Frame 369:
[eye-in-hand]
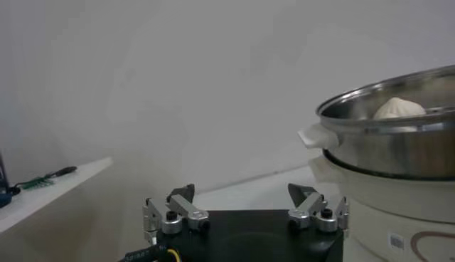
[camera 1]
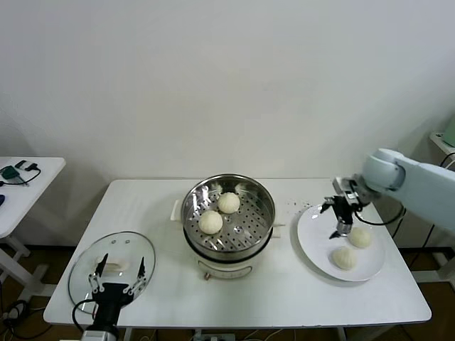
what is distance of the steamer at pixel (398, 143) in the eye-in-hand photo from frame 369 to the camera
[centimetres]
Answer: 24.9 centimeters
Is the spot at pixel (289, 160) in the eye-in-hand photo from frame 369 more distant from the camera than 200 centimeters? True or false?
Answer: false
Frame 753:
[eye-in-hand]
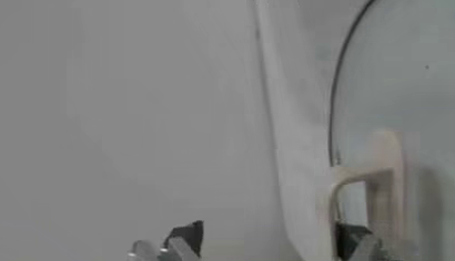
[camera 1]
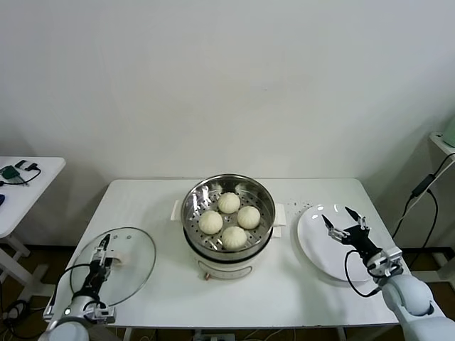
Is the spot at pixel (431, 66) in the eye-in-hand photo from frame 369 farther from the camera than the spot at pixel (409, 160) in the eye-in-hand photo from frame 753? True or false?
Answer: true
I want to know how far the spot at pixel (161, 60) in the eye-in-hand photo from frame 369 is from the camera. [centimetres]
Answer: 66.8 centimeters
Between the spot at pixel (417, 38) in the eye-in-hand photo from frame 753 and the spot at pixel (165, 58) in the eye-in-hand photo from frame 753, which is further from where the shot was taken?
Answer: the spot at pixel (165, 58) in the eye-in-hand photo from frame 753
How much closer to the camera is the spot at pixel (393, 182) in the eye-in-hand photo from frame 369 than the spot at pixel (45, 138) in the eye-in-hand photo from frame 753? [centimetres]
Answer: 30.7 centimeters
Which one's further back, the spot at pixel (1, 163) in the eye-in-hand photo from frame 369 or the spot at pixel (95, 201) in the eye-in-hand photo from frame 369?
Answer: the spot at pixel (95, 201) in the eye-in-hand photo from frame 369
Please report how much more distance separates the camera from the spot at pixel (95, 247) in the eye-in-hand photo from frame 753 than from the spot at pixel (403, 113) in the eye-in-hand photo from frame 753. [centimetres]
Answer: 35.7 centimeters
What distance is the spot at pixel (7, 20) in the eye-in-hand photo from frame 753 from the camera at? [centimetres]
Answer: 55.5 centimeters
